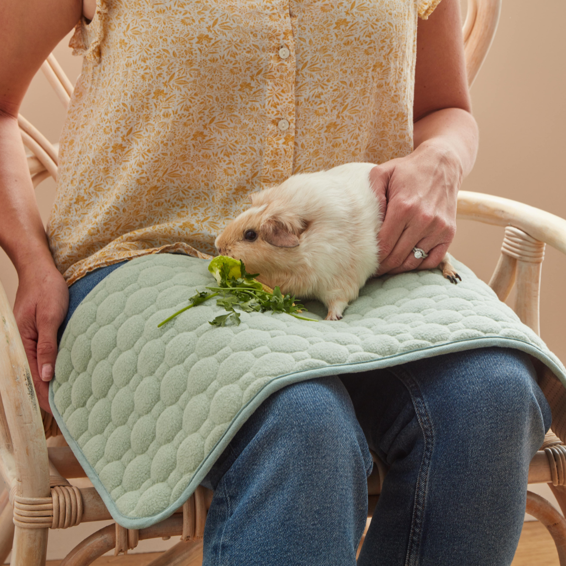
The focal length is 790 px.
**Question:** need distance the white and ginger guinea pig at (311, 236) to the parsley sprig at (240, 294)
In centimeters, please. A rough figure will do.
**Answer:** 10

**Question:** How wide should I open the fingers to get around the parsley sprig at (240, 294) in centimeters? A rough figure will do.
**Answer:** 6

